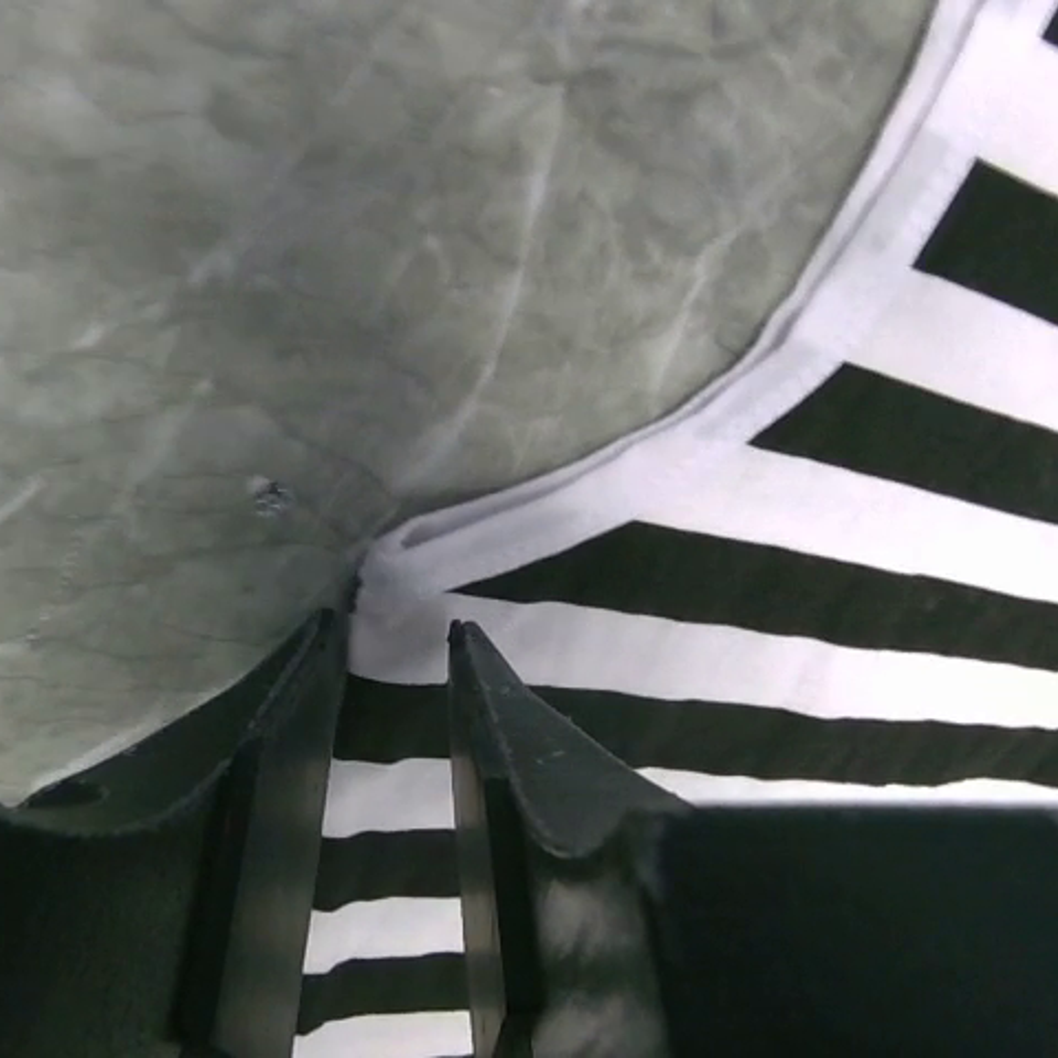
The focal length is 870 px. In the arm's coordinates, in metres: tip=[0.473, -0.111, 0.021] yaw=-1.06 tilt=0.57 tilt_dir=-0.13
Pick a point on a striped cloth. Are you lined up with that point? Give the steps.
Striped cloth: at (959, 441)
Spot straight below the gripper: (382, 625)
Gap right in the picture ~ 0.123 m
Gap up in the picture ~ 0.023 m
Picture right, in the arm's axes = (cos(yaw), sin(yaw)) = (cos(-1.06), sin(-1.06)) = (0.489, -0.872)
Picture up, in the arm's axes = (-sin(yaw), cos(yaw)) = (0.872, 0.489)
Move = gap right * picture right + gap up * picture up = 0.123 * (0.489, -0.872) + 0.023 * (0.872, 0.489) = (0.080, -0.096) m
New position = tip + move = (0.473, -0.111) + (0.080, -0.096) = (0.553, -0.207) m
Length of the move = sqrt(0.080**2 + (-0.096)**2) = 0.125 m
Lined up (within 0.02 m)? 0.125 >= 0.02, so no
